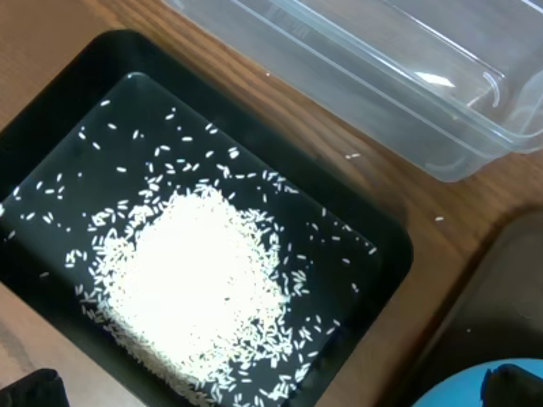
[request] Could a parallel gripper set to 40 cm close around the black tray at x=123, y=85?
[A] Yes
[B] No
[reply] [A] Yes
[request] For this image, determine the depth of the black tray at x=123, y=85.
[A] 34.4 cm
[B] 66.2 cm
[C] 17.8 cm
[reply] [A] 34.4 cm
